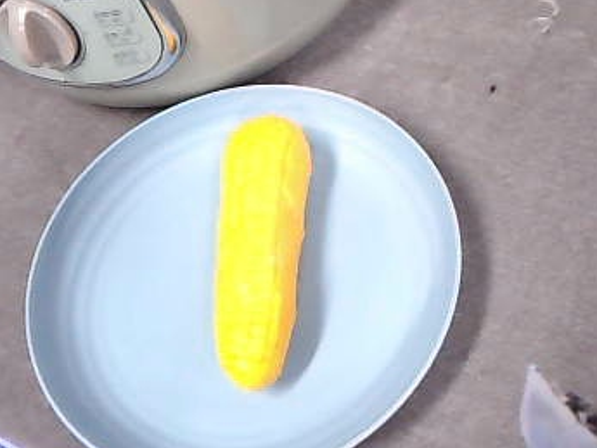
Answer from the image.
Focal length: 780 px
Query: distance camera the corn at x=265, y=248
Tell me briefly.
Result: Roughly 33.9 centimeters from the viewpoint.
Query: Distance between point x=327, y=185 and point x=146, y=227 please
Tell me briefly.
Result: approx 9.6 centimeters
